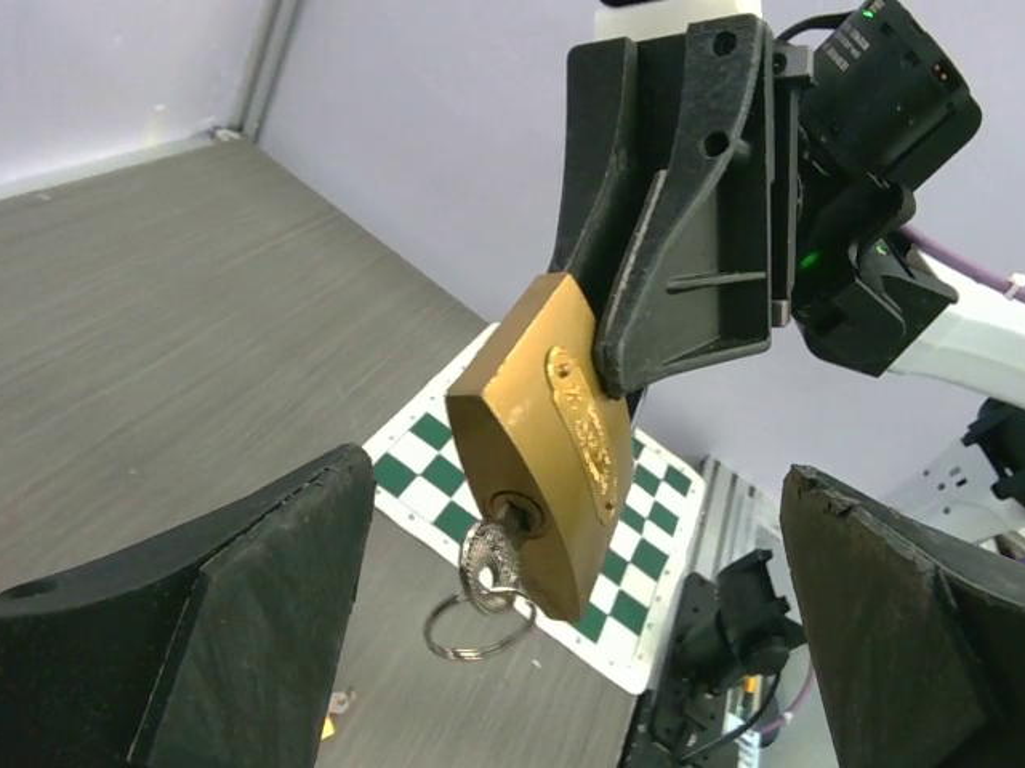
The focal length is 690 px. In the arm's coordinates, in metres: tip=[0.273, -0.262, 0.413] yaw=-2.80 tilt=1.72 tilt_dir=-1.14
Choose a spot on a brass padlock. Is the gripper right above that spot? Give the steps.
Brass padlock: at (538, 423)
Where the gripper would land: (576, 472)
Error right in the picture: about -0.014 m
Error up in the picture: about 0.001 m
Picture right, in the arm's axes = (cos(yaw), sin(yaw)) = (cos(-2.80), sin(-2.80)) = (-0.942, -0.335)
Picture up, in the arm's axes = (-sin(yaw), cos(yaw)) = (0.335, -0.942)
Move = error right * picture right + error up * picture up = -0.014 * (-0.942, -0.335) + 0.001 * (0.335, -0.942) = (0.014, 0.004) m
Goal = tip + move = (0.273, -0.262) + (0.014, 0.004) = (0.287, -0.258) m
Distance to move = sqrt(0.014^2 + 0.004^2) = 0.015 m
Lined up (within 0.02 m)? 0.015 < 0.02, so yes
